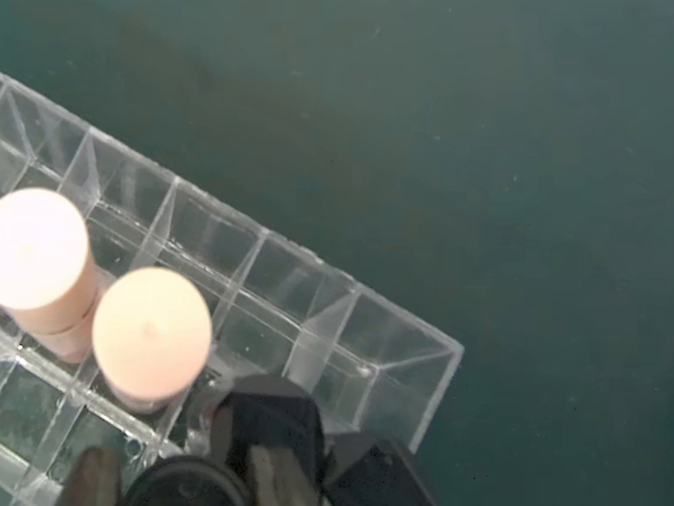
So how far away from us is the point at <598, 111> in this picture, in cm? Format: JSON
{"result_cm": 28.1}
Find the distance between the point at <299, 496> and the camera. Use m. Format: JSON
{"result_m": 0.091}
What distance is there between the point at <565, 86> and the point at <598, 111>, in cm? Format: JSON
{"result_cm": 1.5}
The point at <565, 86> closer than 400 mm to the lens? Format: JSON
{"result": true}
